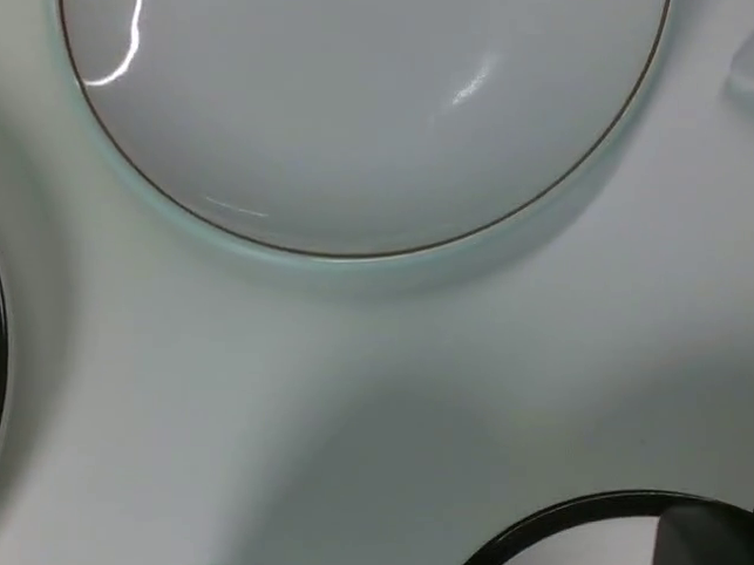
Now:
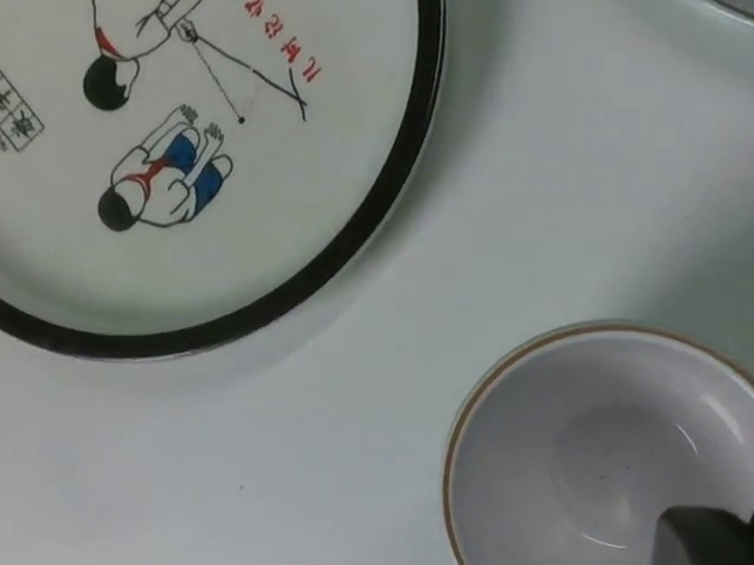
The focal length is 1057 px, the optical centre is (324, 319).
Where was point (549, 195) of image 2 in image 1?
[144, 433]
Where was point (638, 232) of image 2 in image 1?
[231, 453]
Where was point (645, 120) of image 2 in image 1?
[216, 347]
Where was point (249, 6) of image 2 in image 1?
out of view
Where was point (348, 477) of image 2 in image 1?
out of view
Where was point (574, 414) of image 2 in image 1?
out of view
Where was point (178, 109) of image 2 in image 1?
out of view
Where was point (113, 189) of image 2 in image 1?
out of view
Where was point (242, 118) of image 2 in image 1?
out of view
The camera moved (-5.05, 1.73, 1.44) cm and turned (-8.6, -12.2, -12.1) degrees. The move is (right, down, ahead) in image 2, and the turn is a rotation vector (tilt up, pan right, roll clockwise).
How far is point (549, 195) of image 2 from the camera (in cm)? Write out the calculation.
Same point in image 1: (144, 433)
Lens distortion: small
With the camera's turn undone = (144, 433) rotated by (8.6, 12.2, 12.1) degrees = (367, 258)
Disparity in x = 367 − 549 = -182 px
Pixels from centre = 367 − 324 = 43 px
Depth = (focal length × move right − pixels from centre × move ahead) ÷ disparity = (1057 × (-5.05) − 43 × 1.44) ÷ (-182) = (-5337.85 − 61.92) ÷ (-182) = -5399.77 ÷ (-182) = 29.7 cm
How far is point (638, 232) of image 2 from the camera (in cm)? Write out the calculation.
Same point in image 1: (231, 453)
Lens distortion: small
With the camera's turn undone = (231, 453) rotated by (8.6, 12.2, 12.1) degrees = (446, 296)
Disparity in x = 446 − 638 = -192 px
Pixels from centre = 446 − 324 = 122 px
Depth = (focal length × move right − pixels from centre × move ahead) ÷ disparity = (1057 × (-5.05) − 122 × 1.44) ÷ (-192) = (-5337.85 − 175.68) ÷ (-192) = -5513.53 ÷ (-192) = 28.7 cm
